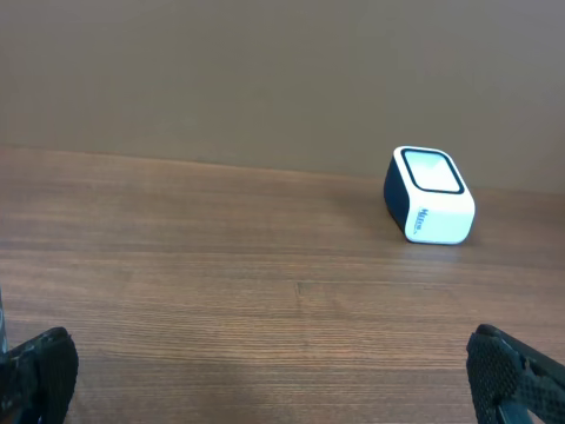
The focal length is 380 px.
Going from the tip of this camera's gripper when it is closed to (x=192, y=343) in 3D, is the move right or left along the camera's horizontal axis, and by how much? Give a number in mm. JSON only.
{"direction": "left", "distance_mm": 70}

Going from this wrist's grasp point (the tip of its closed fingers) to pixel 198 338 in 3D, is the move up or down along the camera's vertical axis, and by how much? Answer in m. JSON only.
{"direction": "down", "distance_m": 0.070}

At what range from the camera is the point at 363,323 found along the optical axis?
351 mm

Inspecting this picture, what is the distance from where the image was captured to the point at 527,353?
0.253 feet

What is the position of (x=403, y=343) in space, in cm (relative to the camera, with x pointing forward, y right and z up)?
(33.6, 10.6, -11.5)

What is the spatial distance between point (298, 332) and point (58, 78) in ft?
1.57

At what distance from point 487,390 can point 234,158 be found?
557 mm

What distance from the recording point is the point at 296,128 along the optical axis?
1.952ft

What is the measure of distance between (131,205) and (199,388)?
274 millimetres

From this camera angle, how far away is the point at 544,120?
62.4cm

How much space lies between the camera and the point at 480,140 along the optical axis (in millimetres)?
634

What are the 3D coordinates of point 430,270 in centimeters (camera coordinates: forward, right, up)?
(43.8, 16.8, -6.6)

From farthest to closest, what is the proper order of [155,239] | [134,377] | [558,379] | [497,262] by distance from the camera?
[497,262] → [155,239] → [134,377] → [558,379]

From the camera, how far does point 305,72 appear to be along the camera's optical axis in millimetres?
553

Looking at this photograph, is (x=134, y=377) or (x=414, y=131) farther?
(x=414, y=131)

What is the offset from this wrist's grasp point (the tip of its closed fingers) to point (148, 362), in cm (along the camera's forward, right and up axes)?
(18.9, -9.8, -7.9)

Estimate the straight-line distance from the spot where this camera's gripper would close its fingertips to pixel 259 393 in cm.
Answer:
20.5

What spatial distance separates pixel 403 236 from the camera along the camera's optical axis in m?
0.49

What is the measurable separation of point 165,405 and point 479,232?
18.09 inches

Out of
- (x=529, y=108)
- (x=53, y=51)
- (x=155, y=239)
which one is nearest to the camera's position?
(x=155, y=239)

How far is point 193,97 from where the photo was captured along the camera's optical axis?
1.827 feet

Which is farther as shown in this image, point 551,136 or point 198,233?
point 551,136

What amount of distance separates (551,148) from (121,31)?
27.62 inches

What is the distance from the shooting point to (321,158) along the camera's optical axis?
24.61 inches

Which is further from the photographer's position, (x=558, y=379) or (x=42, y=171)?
(x=42, y=171)

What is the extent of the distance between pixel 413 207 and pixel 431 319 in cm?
14.7

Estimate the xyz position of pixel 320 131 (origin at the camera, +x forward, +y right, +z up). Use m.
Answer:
(0.601, 0.059, 0.126)
